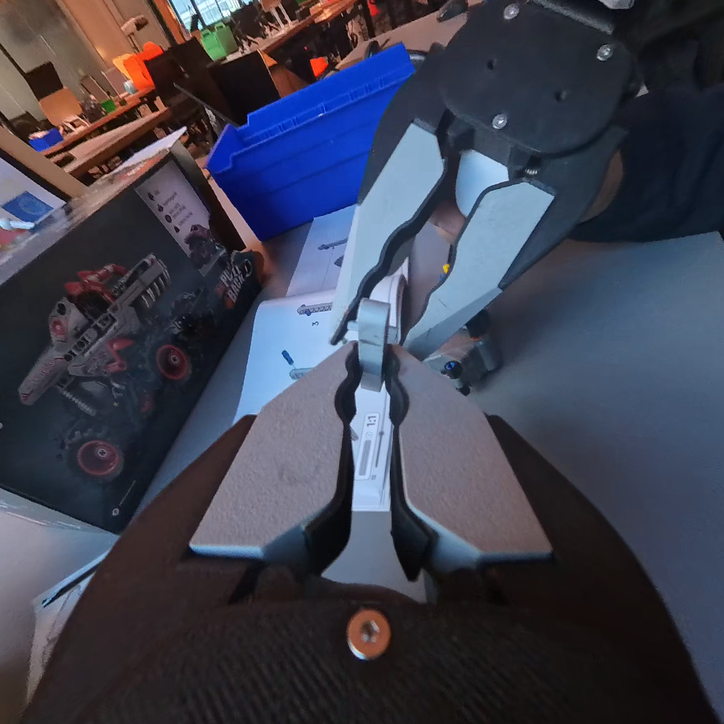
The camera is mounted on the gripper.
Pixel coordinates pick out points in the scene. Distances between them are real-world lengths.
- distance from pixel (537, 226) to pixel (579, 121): 0.040m.
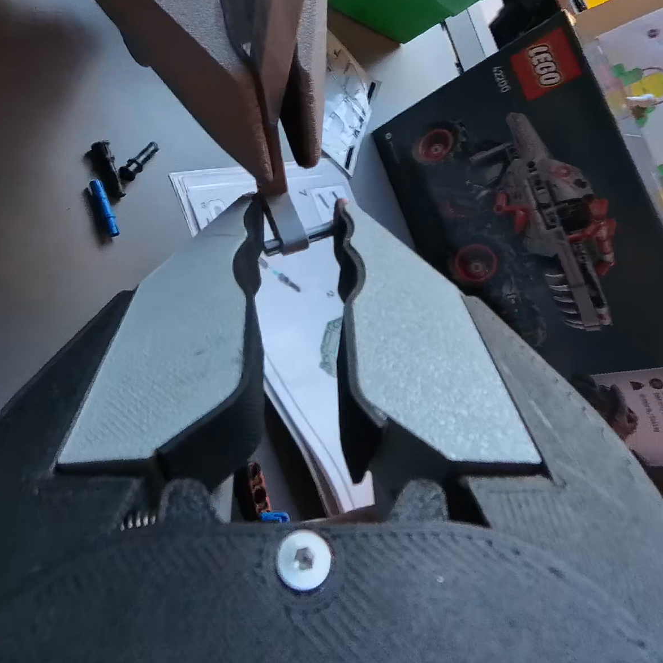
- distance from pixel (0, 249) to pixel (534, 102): 0.279m.
